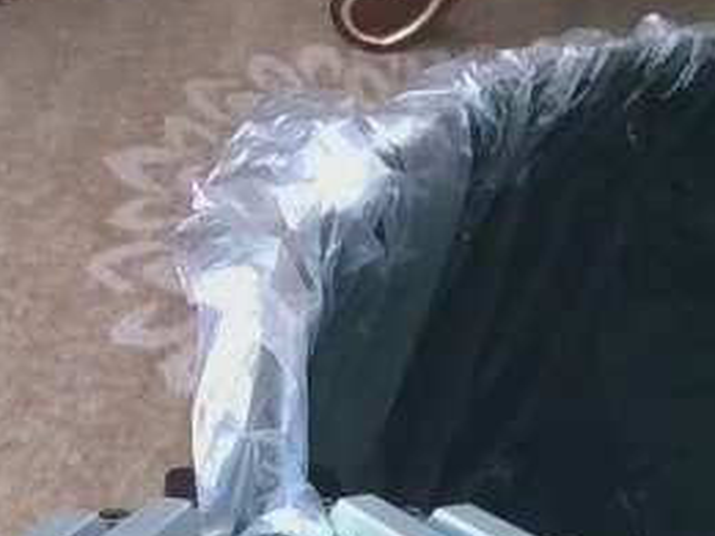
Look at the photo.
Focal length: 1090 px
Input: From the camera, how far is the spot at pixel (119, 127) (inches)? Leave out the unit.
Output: 30.3
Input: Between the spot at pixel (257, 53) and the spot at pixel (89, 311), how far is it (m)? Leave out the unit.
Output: 0.292
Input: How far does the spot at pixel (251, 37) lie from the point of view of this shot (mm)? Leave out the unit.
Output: 865
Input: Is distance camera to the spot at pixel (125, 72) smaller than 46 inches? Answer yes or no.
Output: Yes.
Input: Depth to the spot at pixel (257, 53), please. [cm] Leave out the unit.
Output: 85.2
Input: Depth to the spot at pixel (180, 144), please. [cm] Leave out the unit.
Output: 76.9
